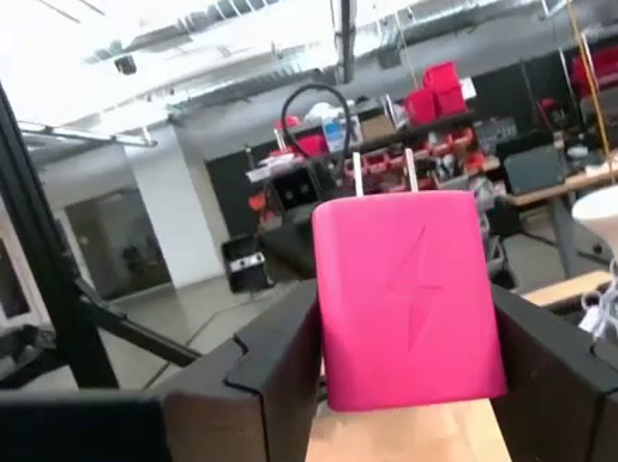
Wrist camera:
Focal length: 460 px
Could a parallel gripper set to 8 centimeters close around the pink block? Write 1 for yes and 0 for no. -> 1
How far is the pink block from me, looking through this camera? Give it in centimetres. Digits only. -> 8.8
